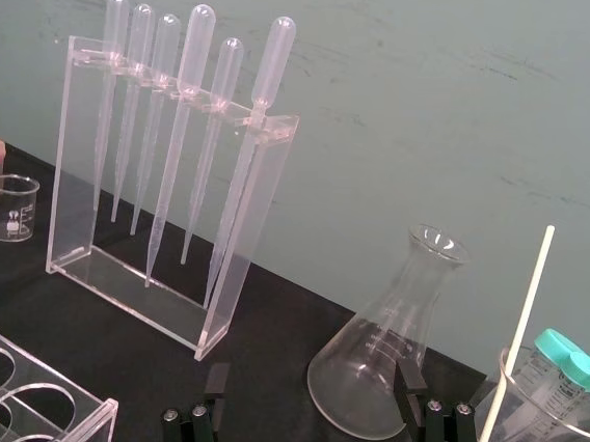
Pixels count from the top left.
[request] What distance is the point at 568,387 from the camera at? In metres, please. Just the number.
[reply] 0.237
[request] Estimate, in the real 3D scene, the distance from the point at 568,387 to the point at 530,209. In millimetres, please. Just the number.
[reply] 403
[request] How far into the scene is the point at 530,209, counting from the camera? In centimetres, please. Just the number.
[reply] 58.2
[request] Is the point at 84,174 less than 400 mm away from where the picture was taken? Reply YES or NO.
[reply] YES
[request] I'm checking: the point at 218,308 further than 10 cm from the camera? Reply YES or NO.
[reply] YES
